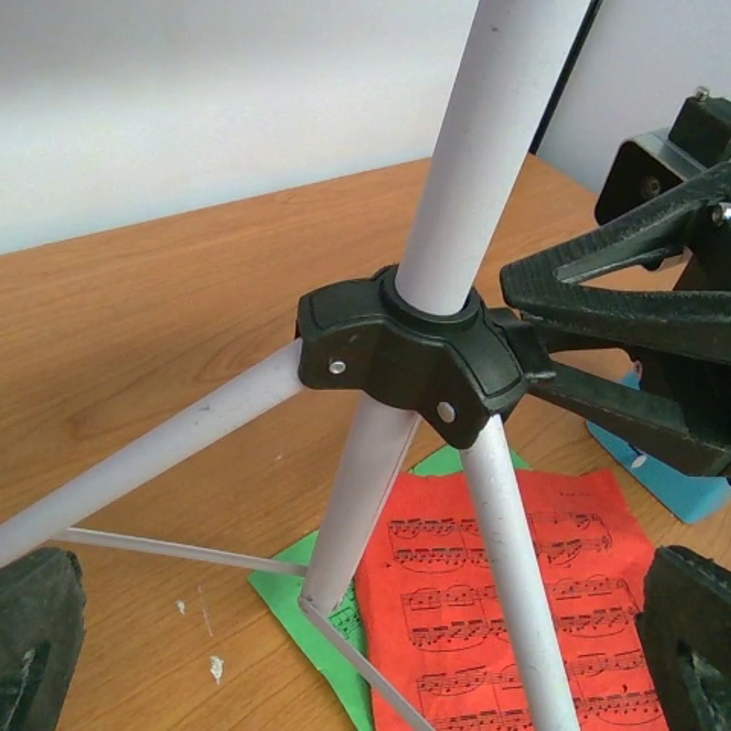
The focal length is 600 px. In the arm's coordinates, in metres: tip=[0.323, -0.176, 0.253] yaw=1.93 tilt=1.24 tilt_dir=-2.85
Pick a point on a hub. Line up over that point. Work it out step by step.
Hub: at (410, 352)
Going straight down, the gripper lands: below the picture
Gap right in the picture ≈ 0.013 m
Gap up in the picture ≈ 0.062 m
Picture right, in the arm's axes = (cos(yaw), sin(yaw)) = (cos(1.93), sin(1.93)) = (-0.352, 0.936)
Picture up, in the arm's axes = (-sin(yaw), cos(yaw)) = (-0.936, -0.352)
Move = gap right × picture right + gap up × picture up = 0.013 × (-0.352, 0.936) + 0.062 × (-0.936, -0.352) = (-0.063, -0.010) m
Target = tip + move = (0.323, -0.176) + (-0.063, -0.010) = (0.260, -0.186) m
Distance to move = √((-0.063)² + (-0.010)²) = 0.064 m
Lined up to begin with (within 0.02 m)? 0.064 ≥ 0.02, so no
